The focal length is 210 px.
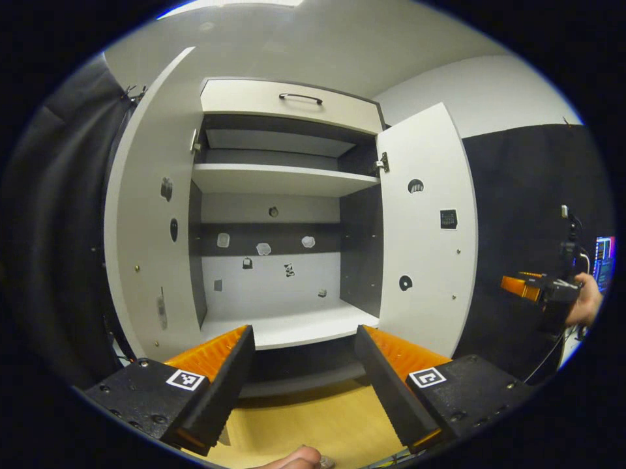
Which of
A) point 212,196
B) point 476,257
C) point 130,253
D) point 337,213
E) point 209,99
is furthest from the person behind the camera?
point 337,213

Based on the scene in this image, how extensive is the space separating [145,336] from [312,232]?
627 mm

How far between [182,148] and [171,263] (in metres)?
0.210

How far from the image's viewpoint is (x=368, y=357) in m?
0.114

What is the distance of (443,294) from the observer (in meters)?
0.328

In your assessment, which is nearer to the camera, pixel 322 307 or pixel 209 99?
pixel 209 99

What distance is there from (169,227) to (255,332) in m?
0.383

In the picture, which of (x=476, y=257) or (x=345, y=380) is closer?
(x=476, y=257)

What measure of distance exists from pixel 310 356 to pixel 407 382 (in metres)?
0.658

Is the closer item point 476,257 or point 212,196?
point 476,257

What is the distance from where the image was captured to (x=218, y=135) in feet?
1.624

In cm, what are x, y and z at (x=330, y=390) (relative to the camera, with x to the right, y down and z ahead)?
(6.8, 58.9, 50.7)

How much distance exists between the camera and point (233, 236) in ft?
2.039

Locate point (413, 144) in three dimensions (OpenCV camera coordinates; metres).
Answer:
(0.234, -0.234, 0.399)

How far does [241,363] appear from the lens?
0.346 feet

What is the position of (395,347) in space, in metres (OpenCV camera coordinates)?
(0.054, 0.081, 0.107)

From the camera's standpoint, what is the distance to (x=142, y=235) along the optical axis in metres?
0.155

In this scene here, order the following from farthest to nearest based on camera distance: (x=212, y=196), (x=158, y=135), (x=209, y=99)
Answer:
(x=212, y=196), (x=209, y=99), (x=158, y=135)

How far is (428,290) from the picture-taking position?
0.365 m

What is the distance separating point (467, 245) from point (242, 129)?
0.593 metres

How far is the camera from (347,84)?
163.8cm

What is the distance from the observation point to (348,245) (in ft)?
2.303

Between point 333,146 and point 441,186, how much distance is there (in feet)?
1.363
